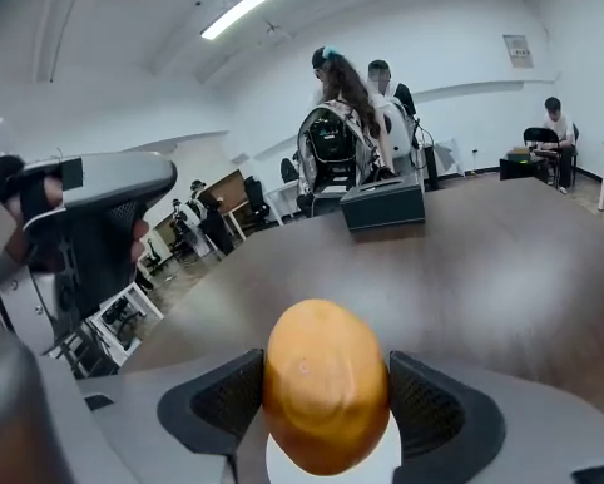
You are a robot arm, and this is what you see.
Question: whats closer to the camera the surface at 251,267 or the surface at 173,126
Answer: the surface at 251,267

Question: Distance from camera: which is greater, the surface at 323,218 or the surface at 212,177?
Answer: the surface at 212,177

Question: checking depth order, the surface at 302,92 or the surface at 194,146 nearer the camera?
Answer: the surface at 302,92

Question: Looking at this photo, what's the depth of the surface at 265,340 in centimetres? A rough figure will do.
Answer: about 31 centimeters

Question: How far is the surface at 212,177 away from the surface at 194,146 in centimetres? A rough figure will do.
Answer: about 96 centimeters

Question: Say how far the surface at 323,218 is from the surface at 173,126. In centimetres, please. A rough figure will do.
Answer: about 346 centimeters

